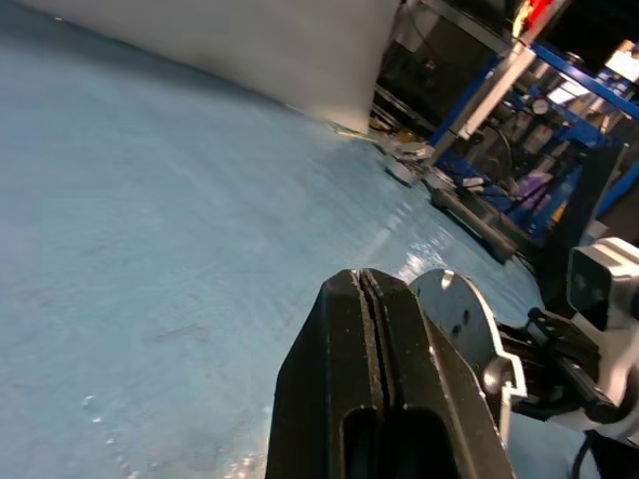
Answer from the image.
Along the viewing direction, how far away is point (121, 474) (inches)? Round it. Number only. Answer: 5
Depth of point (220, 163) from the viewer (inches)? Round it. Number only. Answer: 16
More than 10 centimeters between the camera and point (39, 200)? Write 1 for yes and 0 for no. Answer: 1
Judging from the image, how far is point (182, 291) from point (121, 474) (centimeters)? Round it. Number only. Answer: 10
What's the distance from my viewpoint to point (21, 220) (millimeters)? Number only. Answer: 203
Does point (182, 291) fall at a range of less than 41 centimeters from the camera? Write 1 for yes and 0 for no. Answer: 1
